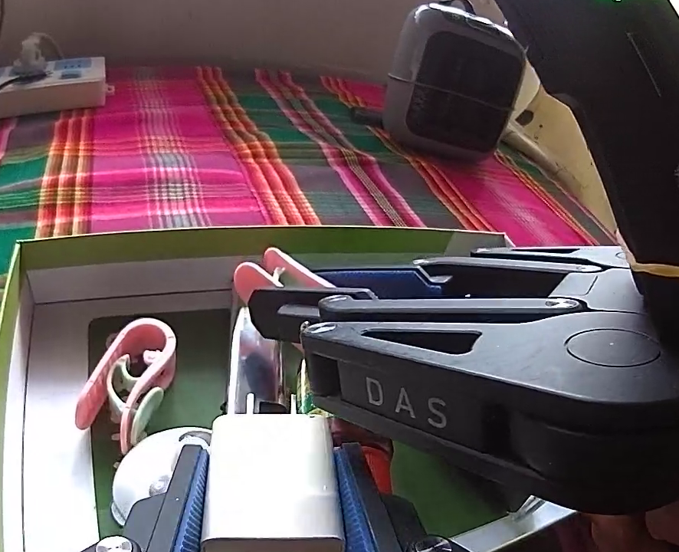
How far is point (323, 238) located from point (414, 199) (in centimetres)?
14.5

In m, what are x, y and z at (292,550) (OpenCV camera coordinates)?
(-0.009, 0.060, 0.091)

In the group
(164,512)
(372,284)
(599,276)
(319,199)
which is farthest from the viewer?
(319,199)

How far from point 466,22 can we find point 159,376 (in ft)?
1.189

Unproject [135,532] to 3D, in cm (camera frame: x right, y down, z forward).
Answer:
(-3.7, 4.8, 7.3)

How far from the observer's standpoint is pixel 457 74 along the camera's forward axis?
0.370 meters

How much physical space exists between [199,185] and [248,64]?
29.6 cm

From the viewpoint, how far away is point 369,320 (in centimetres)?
11.2

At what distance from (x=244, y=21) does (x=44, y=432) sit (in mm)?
478

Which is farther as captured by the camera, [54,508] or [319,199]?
[319,199]

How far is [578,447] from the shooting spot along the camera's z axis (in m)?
0.057

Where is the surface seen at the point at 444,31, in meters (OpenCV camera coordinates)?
(0.092, -0.203, 0.348)

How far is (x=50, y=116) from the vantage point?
0.311m

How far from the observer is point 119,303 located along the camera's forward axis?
185mm

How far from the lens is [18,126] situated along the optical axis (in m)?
0.290

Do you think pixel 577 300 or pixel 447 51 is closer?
pixel 577 300

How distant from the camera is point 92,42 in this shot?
41.6cm

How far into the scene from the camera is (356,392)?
0.300ft

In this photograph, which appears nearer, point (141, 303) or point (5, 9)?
point (141, 303)

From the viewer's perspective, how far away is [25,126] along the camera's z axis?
29.1 centimetres

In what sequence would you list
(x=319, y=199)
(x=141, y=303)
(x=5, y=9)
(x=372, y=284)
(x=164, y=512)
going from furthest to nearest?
(x=5, y=9) > (x=319, y=199) > (x=141, y=303) > (x=372, y=284) > (x=164, y=512)

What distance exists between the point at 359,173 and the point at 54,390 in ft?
0.848

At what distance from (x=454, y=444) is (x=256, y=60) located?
52.1 centimetres
